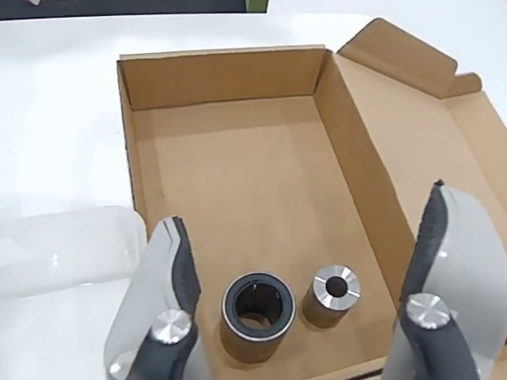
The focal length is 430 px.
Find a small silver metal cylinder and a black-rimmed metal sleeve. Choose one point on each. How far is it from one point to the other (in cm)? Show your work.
Small silver metal cylinder: at (332, 293), depth ≈ 35.1 cm
Black-rimmed metal sleeve: at (258, 316), depth ≈ 33.6 cm
Gap across the image ≈ 6.1 cm
Depth gap = 35.1 - 33.6 = 1.5 cm
Total distance = √(gap across the image² + depth gap²) = √(6.1² + 1.5²) = 6.3 cm
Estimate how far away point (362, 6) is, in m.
1.670
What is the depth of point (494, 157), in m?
0.537
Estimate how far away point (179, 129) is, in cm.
43.9
